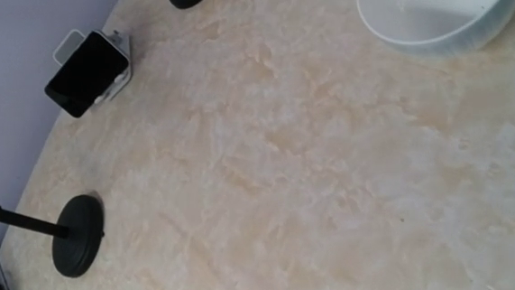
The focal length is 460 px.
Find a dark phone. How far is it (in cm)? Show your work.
Position in the image: (91, 70)
Opposite edges: (68, 59), (103, 92)
Size in pixels = √((103 − 68)² + (92 − 59)²) = 48 px
Physical size ≈ 6.8 cm
Depth = focal length × physical size ÷ size in pixels = 460 × 6.8 ÷ 48 = 65.2 cm
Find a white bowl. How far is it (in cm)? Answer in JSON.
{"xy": [431, 1], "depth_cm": 33.5}
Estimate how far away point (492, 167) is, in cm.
28.7
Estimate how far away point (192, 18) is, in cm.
58.7
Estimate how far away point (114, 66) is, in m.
0.613
